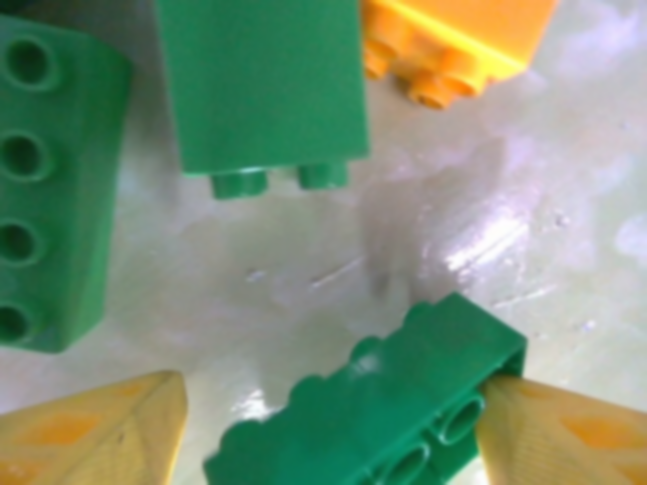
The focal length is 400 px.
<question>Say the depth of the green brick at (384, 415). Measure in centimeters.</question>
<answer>Looks like 7.7 cm.</answer>
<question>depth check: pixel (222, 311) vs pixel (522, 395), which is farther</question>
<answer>That's pixel (222, 311).</answer>
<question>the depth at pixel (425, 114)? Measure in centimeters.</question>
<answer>Maybe 9.8 cm.</answer>
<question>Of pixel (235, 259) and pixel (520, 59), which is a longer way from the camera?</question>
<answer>It's pixel (235, 259).</answer>
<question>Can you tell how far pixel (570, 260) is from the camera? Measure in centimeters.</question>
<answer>Around 10.7 cm.</answer>
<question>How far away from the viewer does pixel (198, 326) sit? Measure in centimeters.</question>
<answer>10.3 cm or so.</answer>
